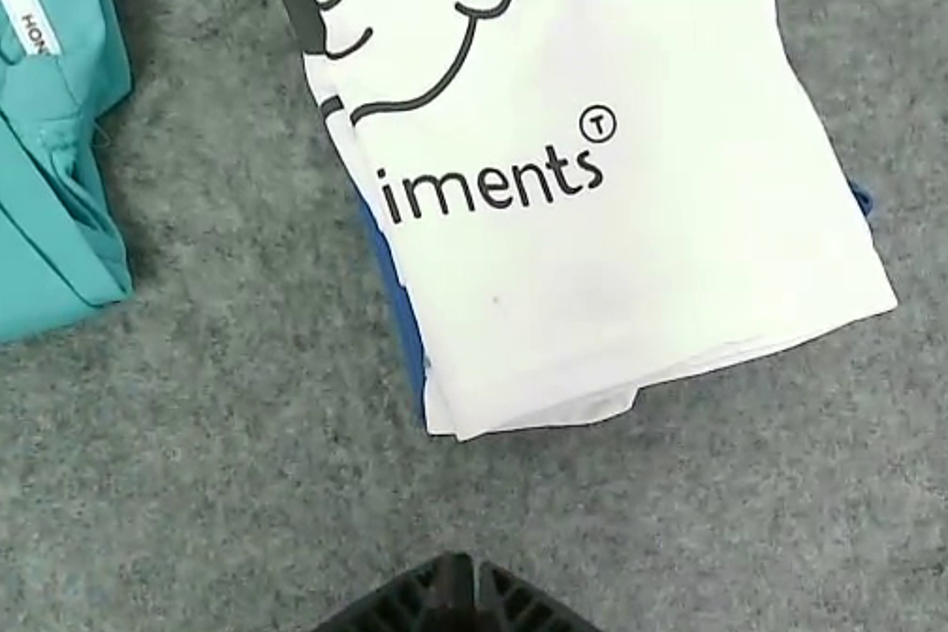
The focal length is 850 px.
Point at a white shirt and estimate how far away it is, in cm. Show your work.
Location: (606, 200)
Edges: (369, 229), (801, 86)
Apparent size = √((801 - 369)² + (229 - 86)²) = 455 px
Actual size ≈ 14.3 cm
Distance from the camera = focal length · actual size / apparent size = 850 · 14.3 / 455 = 26.7 cm
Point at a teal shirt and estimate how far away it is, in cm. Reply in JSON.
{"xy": [2, 179], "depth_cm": 23.7}
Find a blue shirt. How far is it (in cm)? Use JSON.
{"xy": [395, 290], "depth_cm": 26.4}
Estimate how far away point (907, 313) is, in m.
0.320
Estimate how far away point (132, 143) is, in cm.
26.6
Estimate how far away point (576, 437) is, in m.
0.290
